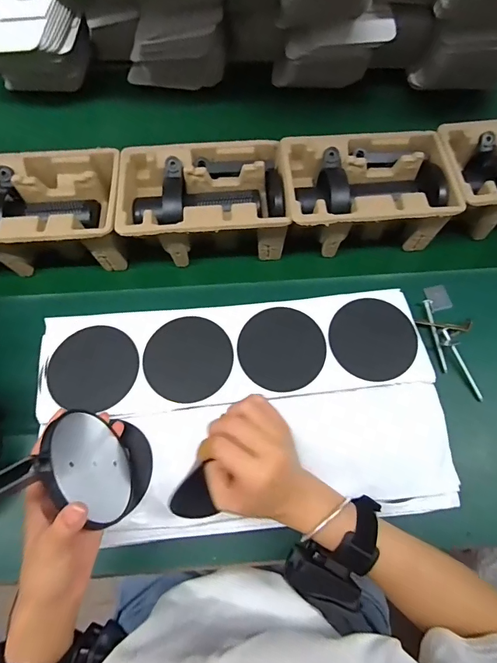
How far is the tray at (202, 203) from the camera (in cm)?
57.0
